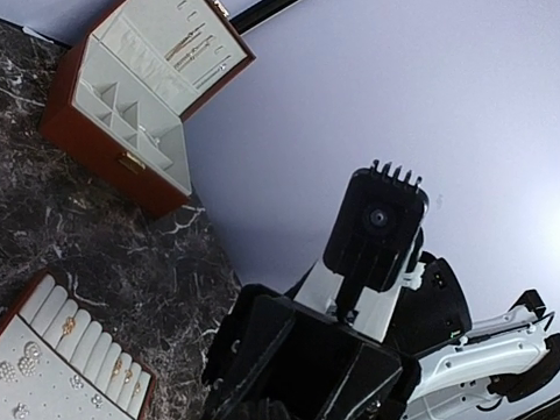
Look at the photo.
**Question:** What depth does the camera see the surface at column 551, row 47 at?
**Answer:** Somewhere near 25.1 inches.

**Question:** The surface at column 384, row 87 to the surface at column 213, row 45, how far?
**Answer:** roughly 13.1 inches

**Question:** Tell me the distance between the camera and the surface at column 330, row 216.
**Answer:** About 30.0 inches from the camera.

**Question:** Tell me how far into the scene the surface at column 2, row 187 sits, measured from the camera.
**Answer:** I'd estimate 12.4 inches.

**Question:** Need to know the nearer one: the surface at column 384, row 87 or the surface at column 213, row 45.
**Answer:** The surface at column 213, row 45 is closer to the camera.

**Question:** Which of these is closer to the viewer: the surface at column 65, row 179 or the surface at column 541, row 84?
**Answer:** The surface at column 65, row 179, by the look of it.

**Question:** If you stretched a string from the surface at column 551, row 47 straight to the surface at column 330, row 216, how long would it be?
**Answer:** Straight line: 23.1 inches.

